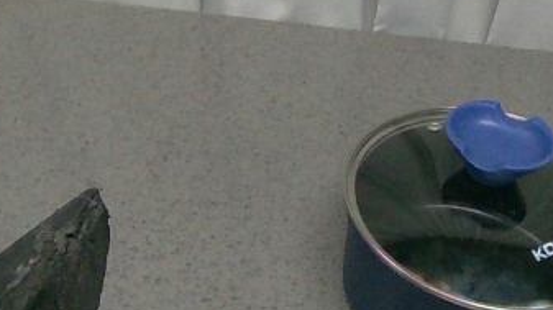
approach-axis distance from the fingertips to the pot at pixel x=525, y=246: 19 centimeters
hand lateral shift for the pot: 10 centimeters to the right
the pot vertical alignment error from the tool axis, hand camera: 18 centimeters down
